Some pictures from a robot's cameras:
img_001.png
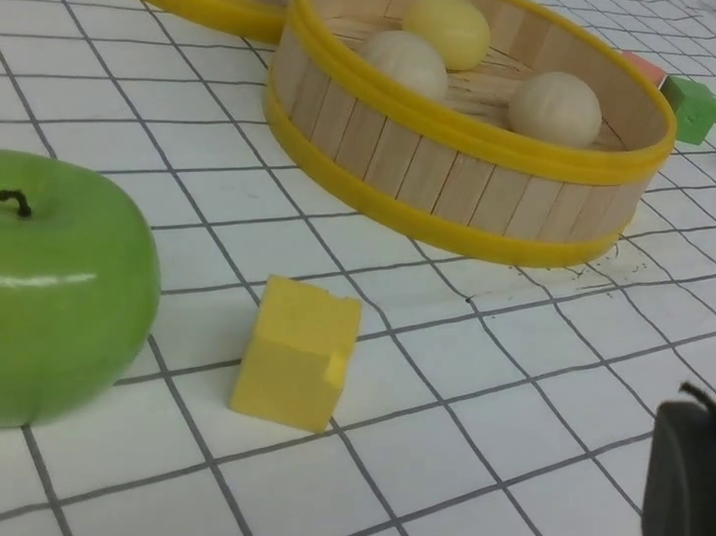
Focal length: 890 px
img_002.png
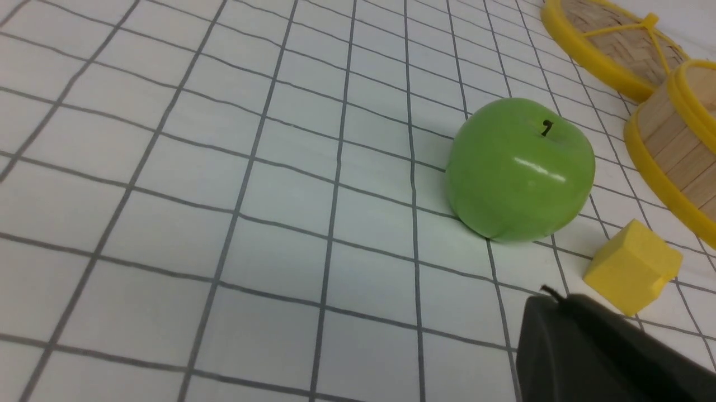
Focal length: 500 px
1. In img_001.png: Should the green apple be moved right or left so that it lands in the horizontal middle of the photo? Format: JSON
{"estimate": "right"}
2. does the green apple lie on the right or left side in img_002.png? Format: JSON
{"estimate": "right"}
